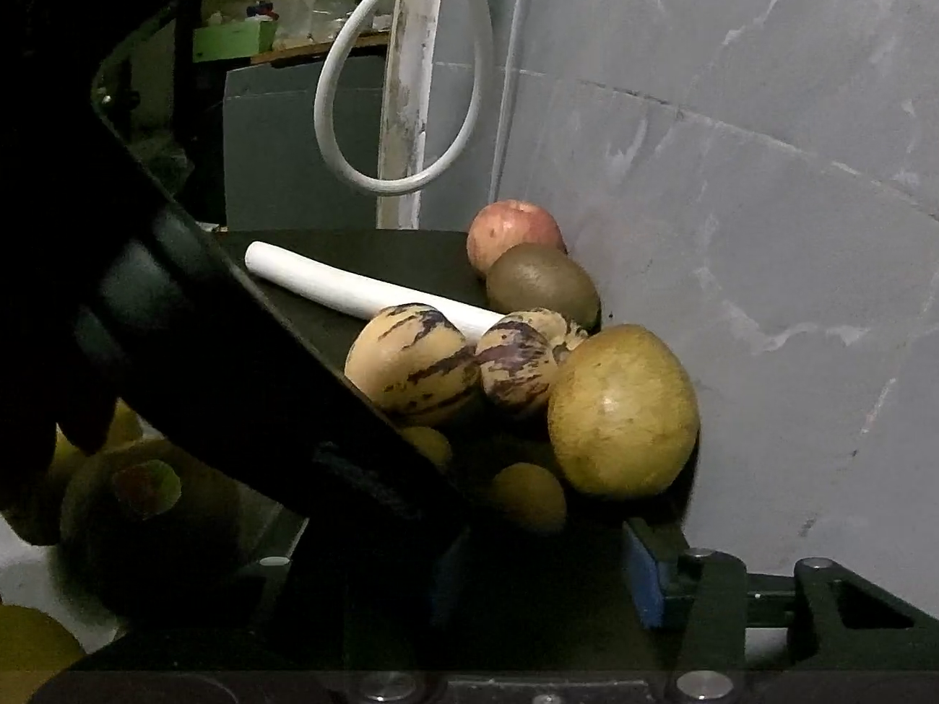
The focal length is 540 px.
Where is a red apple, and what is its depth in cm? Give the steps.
Position in the image: (506, 223)
Endpoints: (467, 245), (555, 219)
Apparent span = sqrt((555 - 467)**2 + (245 - 219)**2) = 92 px
Physical span ~ 5.9 cm
Depth = focal length * physical span / apparent span = 540 * 5.9 / 92 = 34.6 cm
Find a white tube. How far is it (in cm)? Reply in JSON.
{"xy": [358, 294], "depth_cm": 27.9}
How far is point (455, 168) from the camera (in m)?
0.621
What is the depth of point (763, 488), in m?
0.160
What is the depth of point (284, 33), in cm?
136.1
